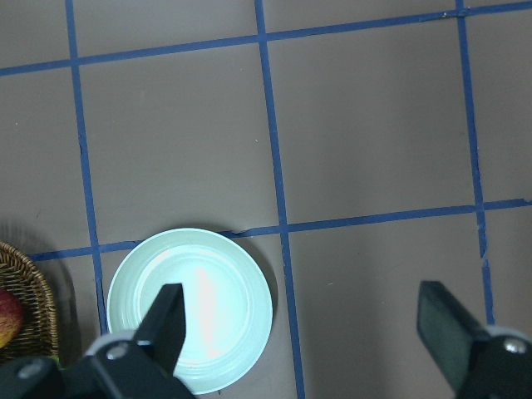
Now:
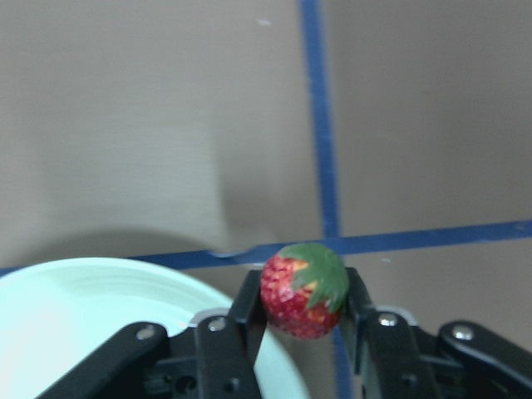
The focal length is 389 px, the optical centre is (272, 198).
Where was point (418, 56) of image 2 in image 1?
[358, 158]
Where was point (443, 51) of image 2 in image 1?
[368, 156]
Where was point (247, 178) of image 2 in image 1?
[292, 205]
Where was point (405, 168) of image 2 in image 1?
[356, 201]
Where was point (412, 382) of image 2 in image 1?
on the gripper
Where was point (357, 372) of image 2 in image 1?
on the gripper
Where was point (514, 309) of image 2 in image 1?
[411, 266]
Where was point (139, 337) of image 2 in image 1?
on the gripper
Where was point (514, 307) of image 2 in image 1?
[411, 264]
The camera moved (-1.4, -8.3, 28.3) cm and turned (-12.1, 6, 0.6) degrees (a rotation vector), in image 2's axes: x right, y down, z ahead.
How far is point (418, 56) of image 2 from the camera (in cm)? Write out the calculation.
Same point in image 1: (358, 158)
Lens distortion: small
With the camera's turn undone = (358, 158) rotated by (12.1, -6, -0.6) degrees = (318, 73)
Shift in x = 318 - 418 = -100 px
Pixels from centre = 318 - 272 = 46 px
Depth = (focal length × move right - pixels from centre × move ahead) / shift = (389 × (-1.4) - 46 × 28.3) / (-100) = (-544.6 - 1301.8) / (-100) = -1846.4 / (-100) = 18.5 cm
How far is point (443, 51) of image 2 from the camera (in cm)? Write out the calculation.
Same point in image 1: (368, 156)
Lens distortion: small
With the camera's turn undone = (368, 156) rotated by (12.1, -6, -0.6) degrees = (328, 71)
Shift in x = 328 - 443 = -115 px
Pixels from centre = 328 - 272 = 56 px
Depth = (focal length × move right - pixels from centre × move ahead) / shift = (389 × (-1.4) - 56 × 28.3) / (-115) = (-544.6 - 1584.8) / (-115) = -2129.4 / (-115) = 18.5 cm
